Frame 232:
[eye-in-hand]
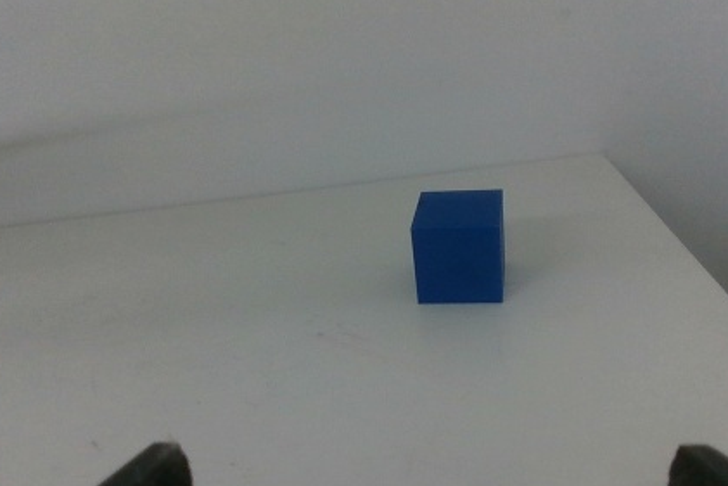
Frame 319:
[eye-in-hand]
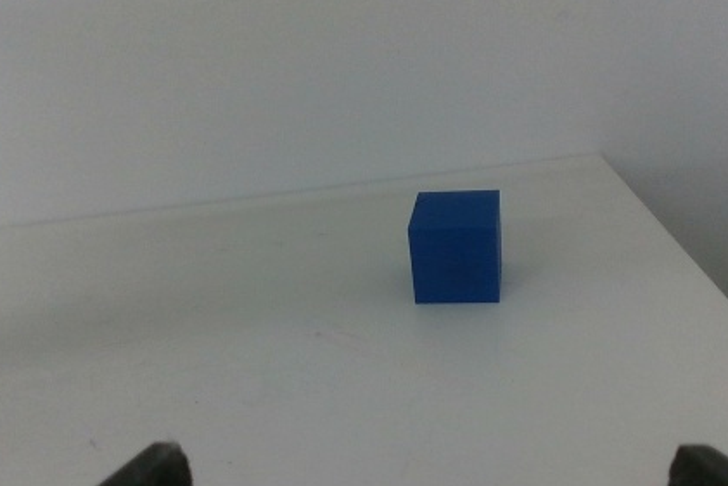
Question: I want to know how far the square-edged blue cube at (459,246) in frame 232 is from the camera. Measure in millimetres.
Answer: 431 millimeters

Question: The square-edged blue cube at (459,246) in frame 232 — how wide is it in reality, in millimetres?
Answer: 50 millimeters

